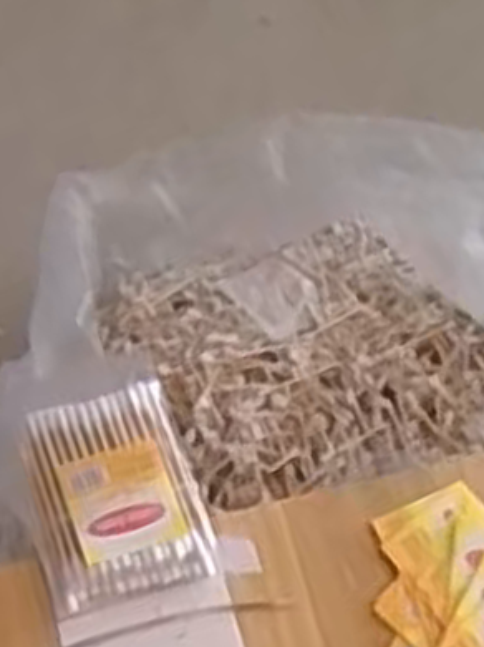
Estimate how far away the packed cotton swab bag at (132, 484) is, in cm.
48.3
